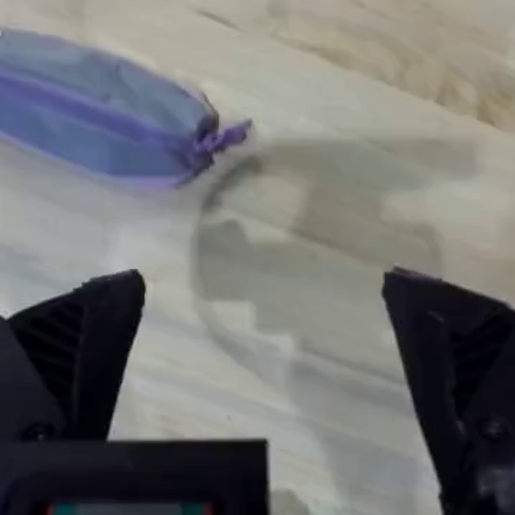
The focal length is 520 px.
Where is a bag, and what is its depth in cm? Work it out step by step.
Position in the image: (47, 93)
Endpoints: (36, 149), (75, 43)
Span in pixels = √((75 − 36)² + (149 − 43)²) = 113 px
Physical span ≈ 7.6 cm
Depth = focal length × physical span / span in pixels = 520 × 7.6 / 113 = 35.0 cm
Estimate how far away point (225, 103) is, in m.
0.409
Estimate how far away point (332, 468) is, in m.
0.454
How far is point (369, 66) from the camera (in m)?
0.405
